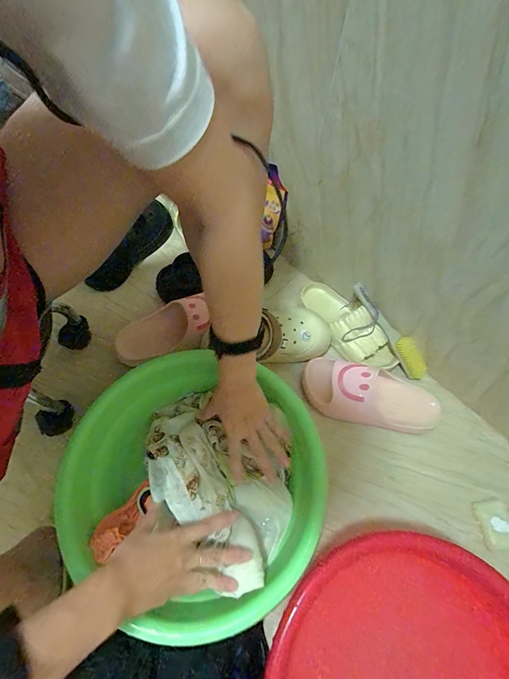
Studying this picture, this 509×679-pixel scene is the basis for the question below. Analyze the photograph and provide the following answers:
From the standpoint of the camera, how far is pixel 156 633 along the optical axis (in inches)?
14.78

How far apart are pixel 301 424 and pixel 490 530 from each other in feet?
1.24

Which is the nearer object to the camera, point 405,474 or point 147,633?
point 147,633

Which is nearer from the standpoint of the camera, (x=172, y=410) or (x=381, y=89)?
(x=381, y=89)

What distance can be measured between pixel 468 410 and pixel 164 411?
1.921 feet

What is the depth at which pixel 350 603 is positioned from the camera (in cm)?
43.3

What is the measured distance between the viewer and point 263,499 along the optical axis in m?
0.49

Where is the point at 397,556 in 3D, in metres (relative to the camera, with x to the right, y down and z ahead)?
(0.196, 0.297, 0.435)

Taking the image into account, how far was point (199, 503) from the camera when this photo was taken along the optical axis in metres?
0.46

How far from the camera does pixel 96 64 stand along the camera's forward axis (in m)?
0.17

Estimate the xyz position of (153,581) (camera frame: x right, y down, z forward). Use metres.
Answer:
(-0.105, 0.253, 0.332)

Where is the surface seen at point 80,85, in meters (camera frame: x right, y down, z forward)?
(-0.095, -0.139, 0.173)

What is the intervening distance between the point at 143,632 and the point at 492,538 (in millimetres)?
554

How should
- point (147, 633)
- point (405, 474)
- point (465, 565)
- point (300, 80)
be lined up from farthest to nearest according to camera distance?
point (405, 474) > point (300, 80) > point (465, 565) > point (147, 633)

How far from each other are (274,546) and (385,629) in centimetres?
17.0

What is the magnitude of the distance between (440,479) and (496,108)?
56.3 centimetres

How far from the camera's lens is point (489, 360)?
0.54m

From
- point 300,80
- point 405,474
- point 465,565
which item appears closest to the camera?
point 465,565

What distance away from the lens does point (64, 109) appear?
187 millimetres

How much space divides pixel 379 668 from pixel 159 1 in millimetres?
673

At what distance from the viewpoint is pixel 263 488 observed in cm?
49.9

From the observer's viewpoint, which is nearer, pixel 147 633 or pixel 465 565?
pixel 147 633

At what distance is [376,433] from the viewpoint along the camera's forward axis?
0.62 m
